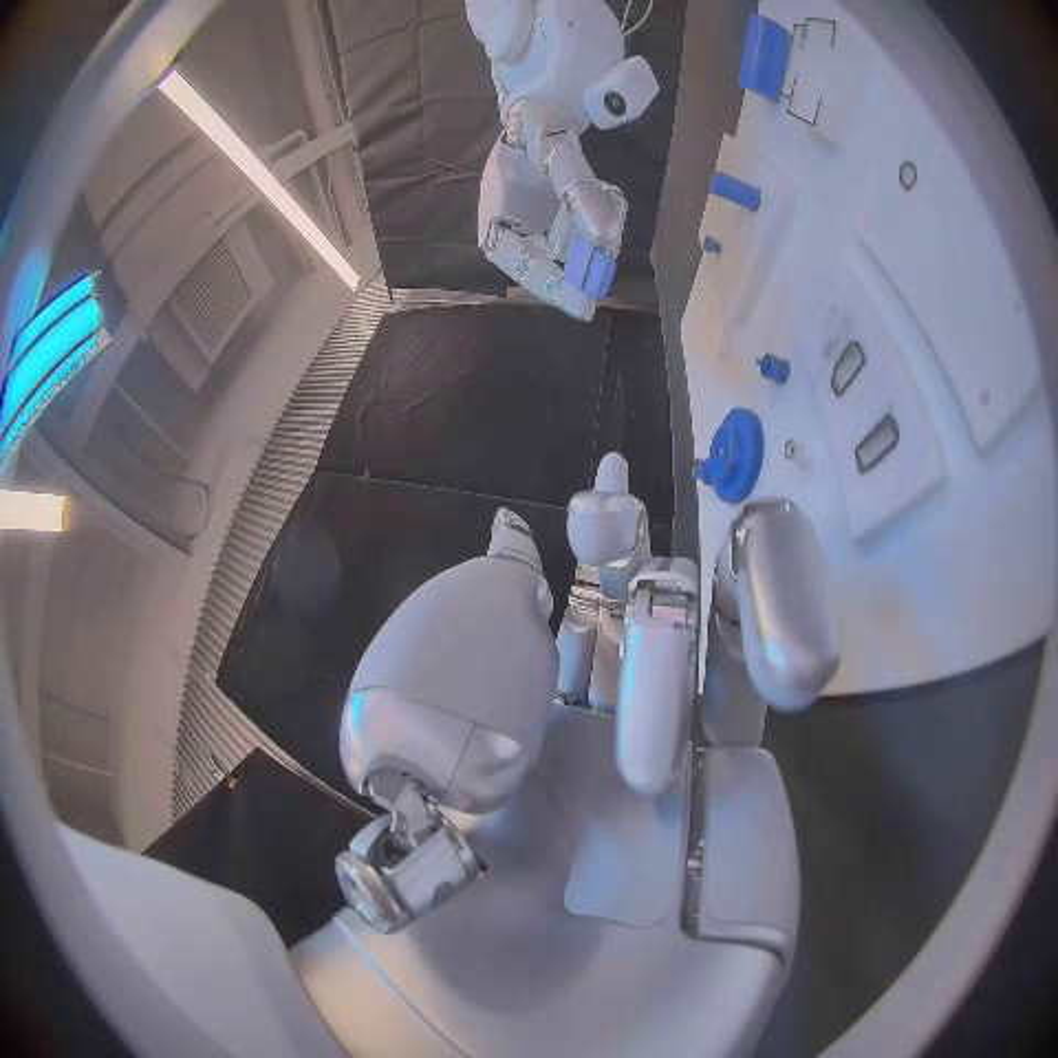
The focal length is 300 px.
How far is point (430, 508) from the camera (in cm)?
83.8
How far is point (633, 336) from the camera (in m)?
1.023
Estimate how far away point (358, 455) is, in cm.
93.9
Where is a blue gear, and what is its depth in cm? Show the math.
Location: (730, 452)
Edge pixels: (716, 494), (756, 418)
Span in the image = sqrt((756 - 716)^2 + (494 - 418)^2) = 86 px
Real span ≈ 5.8 cm
Distance from the camera = focal length * real span / span in the image = 300 * 5.8 / 86 = 20.2 cm
